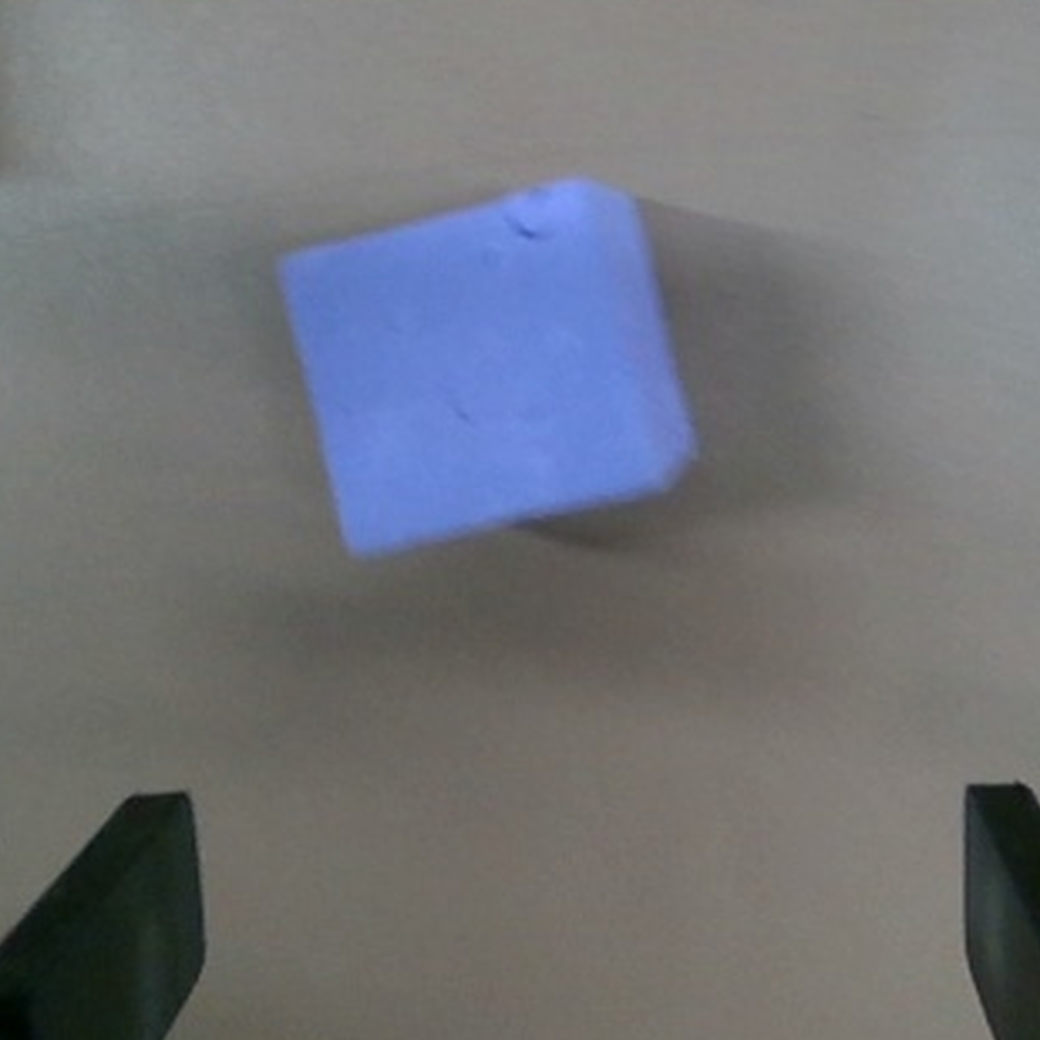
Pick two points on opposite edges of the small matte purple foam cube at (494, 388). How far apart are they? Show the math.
Actual span ≈ 5.9 cm
Edge pixels: (453, 213), (526, 521)
Apparent span = √((526 − 453)² + (521 − 213)²) = 317 px
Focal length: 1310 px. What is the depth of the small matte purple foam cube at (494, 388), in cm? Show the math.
Depth = focal length × actual span ÷ apparent span = 1310 × 5.9 ÷ 317 = 24.4 cm
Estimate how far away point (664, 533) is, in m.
0.302
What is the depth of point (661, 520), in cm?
30.2
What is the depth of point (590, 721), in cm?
30.6
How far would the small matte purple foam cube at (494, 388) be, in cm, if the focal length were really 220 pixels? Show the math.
Depth = focal length × actual span ÷ apparent span = 220 × 5.9 ÷ 317 = 4.1 cm
